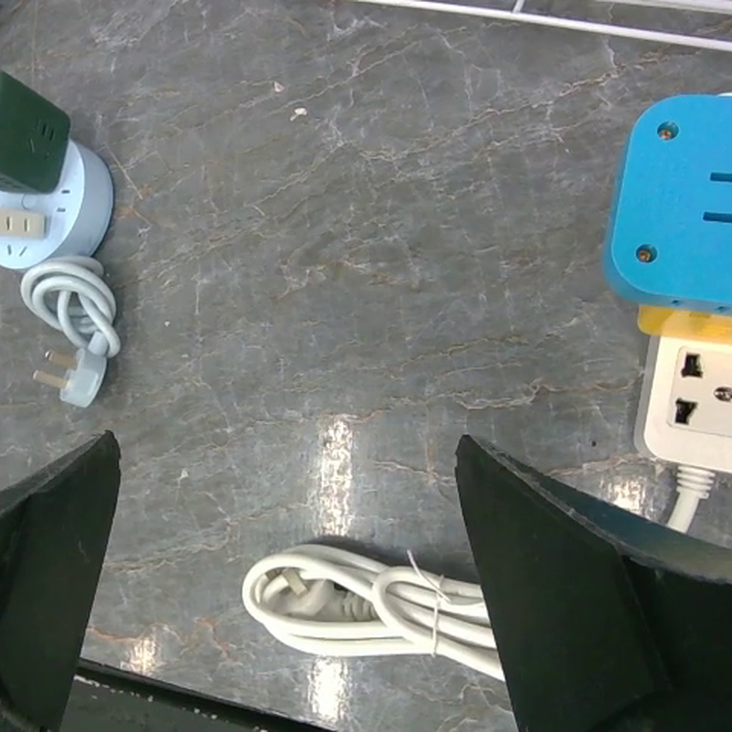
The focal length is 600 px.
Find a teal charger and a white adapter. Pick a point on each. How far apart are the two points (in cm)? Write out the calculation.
Teal charger: pixel (696, 237), depth ≈ 17.7 cm
White adapter: pixel (712, 400), depth ≈ 23.7 cm
Difference across the image ≈ 7.1 cm
Depth difference = 23.7 - 17.7 = 6.0 cm
Straight-line distance = √(difference across the image² + depth difference²) = √(7.1² + 6.0²) = 9.3 cm
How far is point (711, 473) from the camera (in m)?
0.248
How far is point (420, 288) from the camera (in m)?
0.322
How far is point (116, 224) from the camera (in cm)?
41.1
